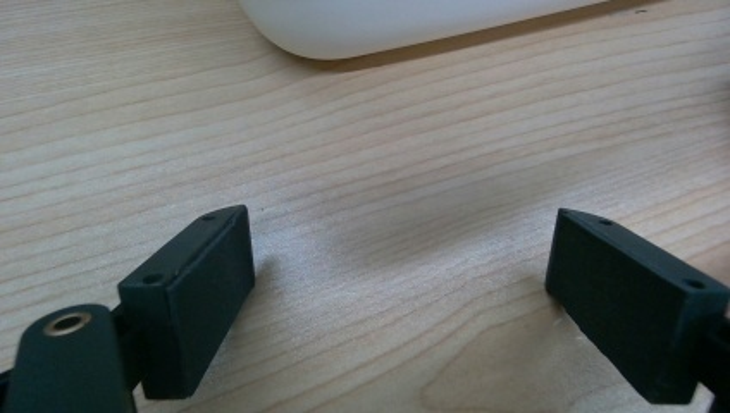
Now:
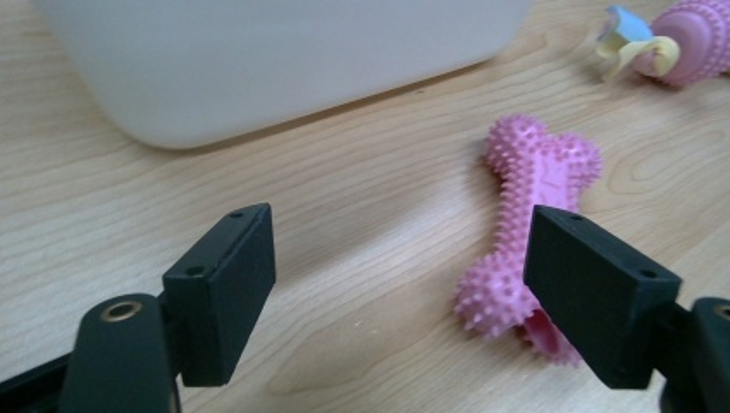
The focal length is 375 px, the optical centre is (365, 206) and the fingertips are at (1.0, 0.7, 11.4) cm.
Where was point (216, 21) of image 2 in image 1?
out of view
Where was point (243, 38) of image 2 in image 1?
out of view
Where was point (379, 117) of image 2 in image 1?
[582, 42]
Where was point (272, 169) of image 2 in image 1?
[434, 96]
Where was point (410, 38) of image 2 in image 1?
out of view
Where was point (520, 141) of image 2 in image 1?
out of view
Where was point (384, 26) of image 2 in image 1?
out of view
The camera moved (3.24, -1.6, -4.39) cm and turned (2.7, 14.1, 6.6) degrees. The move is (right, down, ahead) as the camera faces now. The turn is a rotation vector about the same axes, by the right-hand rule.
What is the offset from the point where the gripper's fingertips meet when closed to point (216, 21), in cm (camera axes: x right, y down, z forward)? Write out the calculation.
Same point in image 1: out of view, so can't triangulate
Depth: about 12.6 cm
Right of the camera = (x - centre x) * depth / focal length = (216 - 365) * 12.6 / 375 = -5.0 cm
Down from the camera = (y - centre y) * depth / focal length = (21 - 206) * 12.6 / 375 = -6.2 cm
Offset = (right, down, depth) - fingertips = (-5.0, -6.2, 12.6) - (1.0, 0.7, 11.4) = (-6.0, -6.9, 1.2) cm
Would closing now pinch that exact spot? no
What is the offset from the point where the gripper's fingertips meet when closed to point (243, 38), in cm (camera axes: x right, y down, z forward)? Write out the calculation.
Same point in image 1: out of view, so can't triangulate
Depth: about 13.7 cm
Right of the camera = (x - centre x) * depth / focal length = (243 - 365) * 13.7 / 375 = -4.5 cm
Down from the camera = (y - centre y) * depth / focal length = (38 - 206) * 13.7 / 375 = -6.1 cm
Offset = (right, down, depth) - fingertips = (-4.5, -6.1, 13.7) - (1.0, 0.7, 11.4) = (-5.5, -6.8, 2.3) cm
Would closing now pinch that exact spot? no
